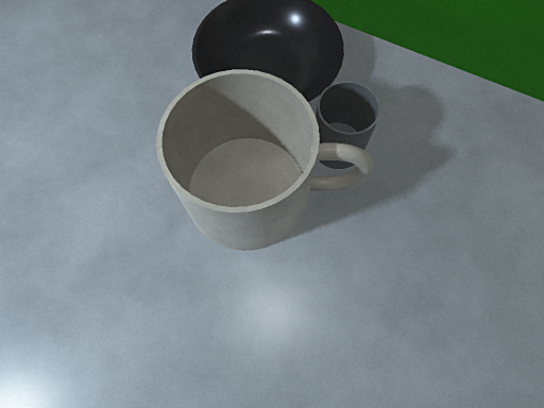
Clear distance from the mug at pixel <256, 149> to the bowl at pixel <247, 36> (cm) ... 0.6
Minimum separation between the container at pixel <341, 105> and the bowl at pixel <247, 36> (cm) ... 1.0
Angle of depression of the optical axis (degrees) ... 69
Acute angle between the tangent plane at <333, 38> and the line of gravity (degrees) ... 34
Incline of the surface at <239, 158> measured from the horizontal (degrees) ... 0
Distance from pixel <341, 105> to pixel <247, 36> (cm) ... 11.1
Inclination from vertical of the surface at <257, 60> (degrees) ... 90
